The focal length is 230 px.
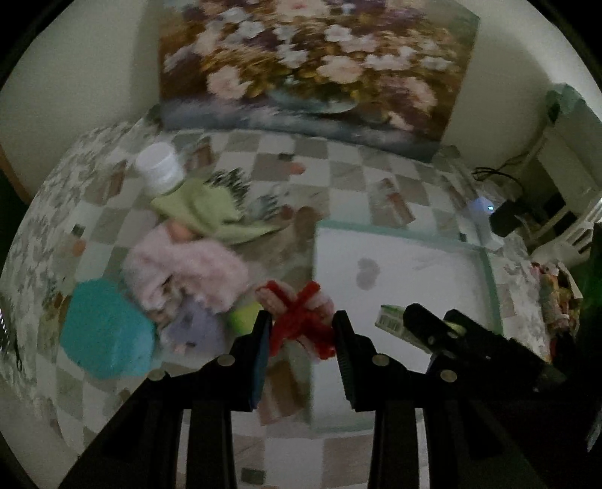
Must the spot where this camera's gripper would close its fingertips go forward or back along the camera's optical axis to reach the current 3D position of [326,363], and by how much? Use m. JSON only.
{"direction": "forward", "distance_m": 0.102}

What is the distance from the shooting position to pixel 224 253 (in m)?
0.231

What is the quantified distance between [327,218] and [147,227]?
0.868 ft

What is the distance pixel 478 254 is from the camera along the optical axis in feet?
1.024

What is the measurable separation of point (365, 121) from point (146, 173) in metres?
0.390

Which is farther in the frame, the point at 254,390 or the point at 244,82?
the point at 244,82

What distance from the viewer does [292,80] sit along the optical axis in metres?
0.328

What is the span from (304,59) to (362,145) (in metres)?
0.210

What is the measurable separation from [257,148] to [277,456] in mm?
456

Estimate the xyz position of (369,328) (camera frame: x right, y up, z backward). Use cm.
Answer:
(8.1, -8.3, -25.5)

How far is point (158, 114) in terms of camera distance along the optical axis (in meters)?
0.401

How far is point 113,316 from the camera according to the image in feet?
0.474

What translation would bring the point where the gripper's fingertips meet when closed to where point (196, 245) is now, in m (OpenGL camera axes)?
(-0.100, 0.047, -0.078)

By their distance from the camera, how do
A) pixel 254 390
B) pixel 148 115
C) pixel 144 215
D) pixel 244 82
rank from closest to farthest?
pixel 254 390 < pixel 144 215 < pixel 244 82 < pixel 148 115

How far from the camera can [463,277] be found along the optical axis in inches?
11.93

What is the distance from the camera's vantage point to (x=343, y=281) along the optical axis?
0.277 m

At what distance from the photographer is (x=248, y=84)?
0.332m

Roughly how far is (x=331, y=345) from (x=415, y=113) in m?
0.464

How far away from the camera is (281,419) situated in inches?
7.94

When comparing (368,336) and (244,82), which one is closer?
(368,336)

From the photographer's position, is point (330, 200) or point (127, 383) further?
point (330, 200)

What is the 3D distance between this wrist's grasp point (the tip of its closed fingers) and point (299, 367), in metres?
0.131

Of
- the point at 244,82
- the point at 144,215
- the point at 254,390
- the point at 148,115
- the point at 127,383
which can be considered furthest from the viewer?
the point at 148,115

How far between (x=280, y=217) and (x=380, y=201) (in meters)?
0.164

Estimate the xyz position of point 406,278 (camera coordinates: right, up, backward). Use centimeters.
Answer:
(14.5, -2.8, -28.9)

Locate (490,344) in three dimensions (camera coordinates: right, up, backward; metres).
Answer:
(0.133, -0.060, -0.112)

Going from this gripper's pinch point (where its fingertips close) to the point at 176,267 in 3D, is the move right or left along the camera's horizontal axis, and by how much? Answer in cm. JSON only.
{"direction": "left", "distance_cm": 11.9}
